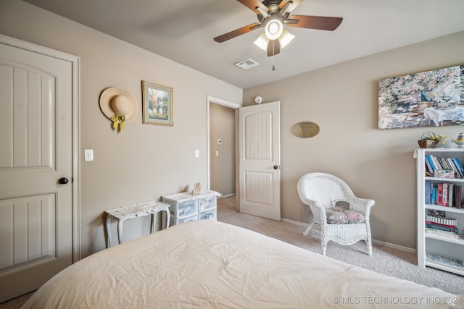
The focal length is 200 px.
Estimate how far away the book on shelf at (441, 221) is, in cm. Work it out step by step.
Endpoints: (425, 218), (457, 223)
Actual span ≈ 33.4 cm
Span in pixels = √((457 − 425)² + (223 − 218)²) = 32 px
Distance = focal length × actual span / span in pixels = 200 × 33.4 / 32 = 208.8 cm
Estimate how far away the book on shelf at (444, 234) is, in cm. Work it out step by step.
Endpoints: (425, 230), (460, 237)
Actual span ≈ 35.7 cm
Span in pixels = √((460 − 425)² + (237 − 230)²) = 36 px
Distance = focal length × actual span / span in pixels = 200 × 35.7 / 36 = 198.3 cm
